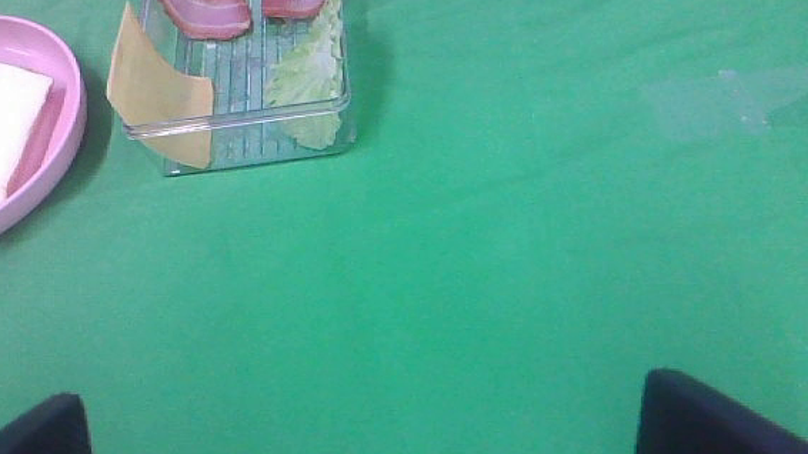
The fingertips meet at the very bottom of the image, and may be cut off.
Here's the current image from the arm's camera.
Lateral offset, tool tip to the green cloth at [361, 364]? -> Measured sideways from the fingers, the position of the green cloth at [361, 364] is 0.010 m to the right.
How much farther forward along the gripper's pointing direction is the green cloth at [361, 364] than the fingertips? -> In the pointing direction, the distance still to close between the jaws and the green cloth at [361, 364] is 0.211 m.
